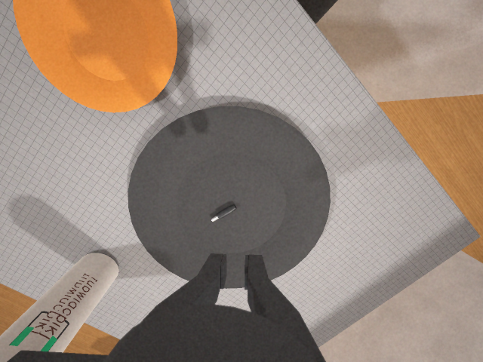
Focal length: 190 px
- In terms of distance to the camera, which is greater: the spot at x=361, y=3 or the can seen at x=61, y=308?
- The spot at x=361, y=3.
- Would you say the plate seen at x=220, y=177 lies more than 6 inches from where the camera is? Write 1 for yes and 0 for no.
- 1
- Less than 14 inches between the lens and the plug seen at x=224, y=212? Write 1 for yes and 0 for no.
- 1
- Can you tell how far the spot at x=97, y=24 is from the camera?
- 7.2 inches.
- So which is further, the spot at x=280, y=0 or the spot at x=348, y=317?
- The spot at x=348, y=317.
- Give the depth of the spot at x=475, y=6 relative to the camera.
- 13.5 inches.
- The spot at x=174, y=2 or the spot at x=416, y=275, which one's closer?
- The spot at x=174, y=2.
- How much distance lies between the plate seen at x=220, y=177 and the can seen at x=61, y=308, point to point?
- 8.3 inches.
